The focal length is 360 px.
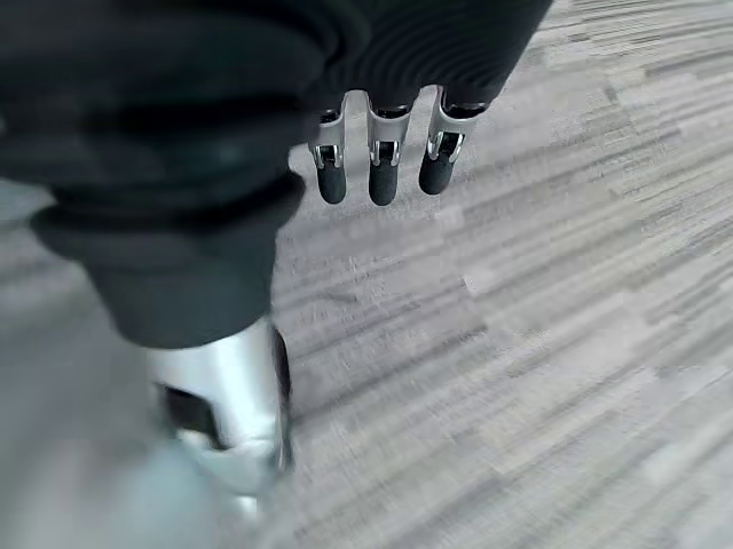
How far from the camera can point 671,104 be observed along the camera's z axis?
2.127ft

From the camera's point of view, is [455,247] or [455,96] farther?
[455,247]

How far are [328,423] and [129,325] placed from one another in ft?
1.025

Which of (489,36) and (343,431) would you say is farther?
(343,431)

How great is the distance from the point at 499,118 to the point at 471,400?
428mm

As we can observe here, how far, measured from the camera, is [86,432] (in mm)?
362

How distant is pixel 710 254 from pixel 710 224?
0.055 m

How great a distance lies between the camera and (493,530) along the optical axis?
0.432m

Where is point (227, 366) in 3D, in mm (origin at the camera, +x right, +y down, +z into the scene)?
(-57, 36, 168)

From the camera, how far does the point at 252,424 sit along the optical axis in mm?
198

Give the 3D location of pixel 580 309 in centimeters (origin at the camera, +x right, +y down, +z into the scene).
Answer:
(33.2, 2.7, 51.9)

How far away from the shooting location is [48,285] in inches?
15.11

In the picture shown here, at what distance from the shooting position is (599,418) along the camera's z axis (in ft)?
1.610

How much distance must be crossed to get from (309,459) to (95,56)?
403 mm

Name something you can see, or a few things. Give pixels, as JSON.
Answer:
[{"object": "floor", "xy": [549, 344]}]

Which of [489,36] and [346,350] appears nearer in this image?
[489,36]

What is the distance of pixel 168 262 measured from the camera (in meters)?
0.120

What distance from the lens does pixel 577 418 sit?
485 millimetres
